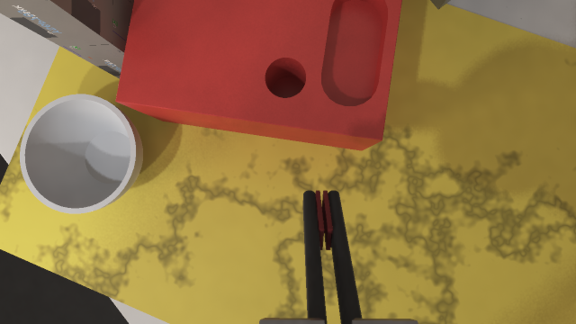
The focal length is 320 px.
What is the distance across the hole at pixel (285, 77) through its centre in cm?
roughly 2.4 cm
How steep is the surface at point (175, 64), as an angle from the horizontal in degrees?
roughly 0 degrees
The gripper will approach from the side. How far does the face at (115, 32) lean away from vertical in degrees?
roughly 0 degrees
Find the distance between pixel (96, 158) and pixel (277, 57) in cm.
roughly 17.0 cm
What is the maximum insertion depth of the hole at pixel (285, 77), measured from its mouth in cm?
roughly 3.5 cm
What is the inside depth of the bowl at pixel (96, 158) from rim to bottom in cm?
roughly 3.6 cm
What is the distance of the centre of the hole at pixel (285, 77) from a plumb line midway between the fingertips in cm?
roughly 6.9 cm
